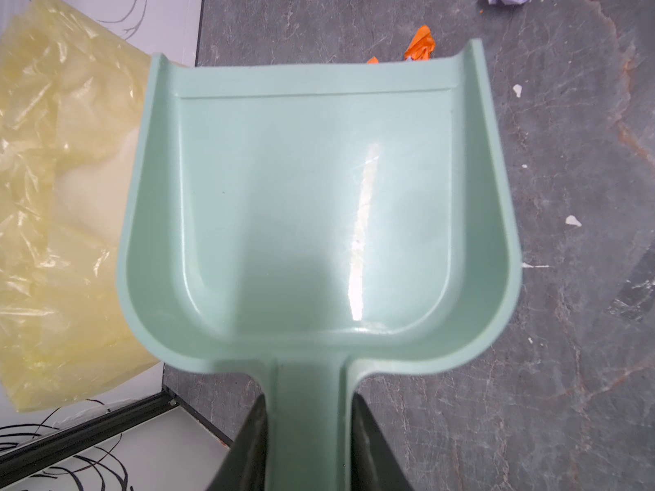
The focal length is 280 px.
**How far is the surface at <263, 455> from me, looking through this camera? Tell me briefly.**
7.2 centimetres.

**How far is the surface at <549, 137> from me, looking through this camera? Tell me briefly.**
24.6 centimetres.

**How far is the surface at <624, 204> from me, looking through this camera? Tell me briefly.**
22.2 centimetres.

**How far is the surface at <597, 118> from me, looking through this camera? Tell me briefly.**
23.2 centimetres.

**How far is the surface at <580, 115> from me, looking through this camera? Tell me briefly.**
23.7 centimetres.

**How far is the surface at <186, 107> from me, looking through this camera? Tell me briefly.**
12.8 centimetres.

